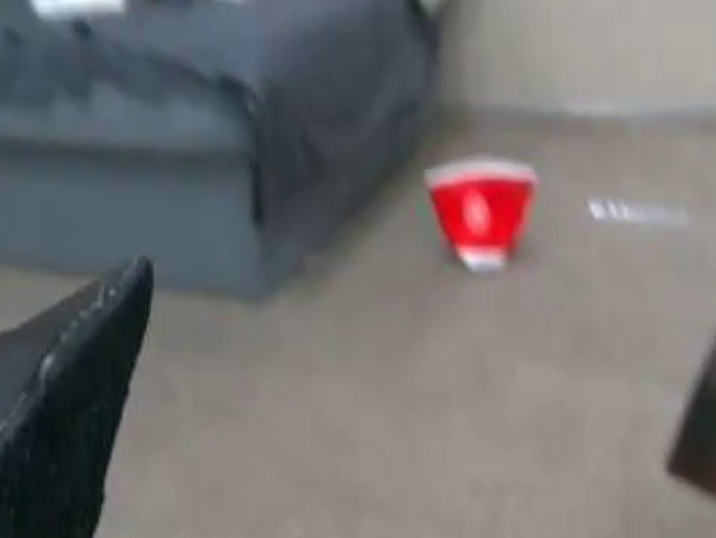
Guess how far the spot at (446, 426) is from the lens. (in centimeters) about 75.6 centimeters
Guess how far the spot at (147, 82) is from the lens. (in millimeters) about 951 millimeters
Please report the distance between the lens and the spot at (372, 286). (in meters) about 1.014 meters
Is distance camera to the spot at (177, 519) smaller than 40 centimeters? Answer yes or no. no
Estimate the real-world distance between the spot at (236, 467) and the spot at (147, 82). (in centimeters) about 42.2 centimeters
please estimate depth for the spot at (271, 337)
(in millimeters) about 925 millimeters
